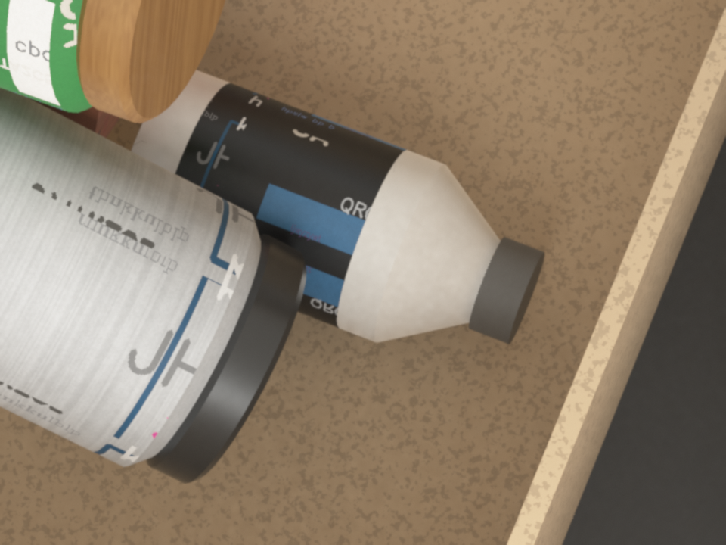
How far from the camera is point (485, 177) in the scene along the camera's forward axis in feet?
2.622

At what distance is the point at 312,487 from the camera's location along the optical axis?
768mm

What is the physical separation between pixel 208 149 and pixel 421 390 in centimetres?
10.4

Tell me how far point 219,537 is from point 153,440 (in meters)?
0.085

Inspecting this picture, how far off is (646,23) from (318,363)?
157 mm

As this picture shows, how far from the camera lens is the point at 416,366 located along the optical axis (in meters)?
0.779

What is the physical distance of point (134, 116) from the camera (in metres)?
0.647

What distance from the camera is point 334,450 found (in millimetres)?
771

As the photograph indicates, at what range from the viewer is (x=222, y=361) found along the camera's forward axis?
682mm

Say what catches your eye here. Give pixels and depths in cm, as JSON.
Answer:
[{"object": "jar", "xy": [131, 298], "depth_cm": 67.2}]

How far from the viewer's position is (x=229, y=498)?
76.7 cm

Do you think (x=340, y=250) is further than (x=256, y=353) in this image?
Yes

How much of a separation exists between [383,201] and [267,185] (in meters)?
0.035

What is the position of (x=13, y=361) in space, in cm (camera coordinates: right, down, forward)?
(-9.5, 2.4, 67.6)

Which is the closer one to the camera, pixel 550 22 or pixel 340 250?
pixel 340 250

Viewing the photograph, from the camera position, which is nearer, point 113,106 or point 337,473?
point 113,106

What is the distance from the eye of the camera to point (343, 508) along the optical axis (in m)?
0.765

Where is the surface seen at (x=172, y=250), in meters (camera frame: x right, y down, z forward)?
(-0.052, -0.006, 0.679)
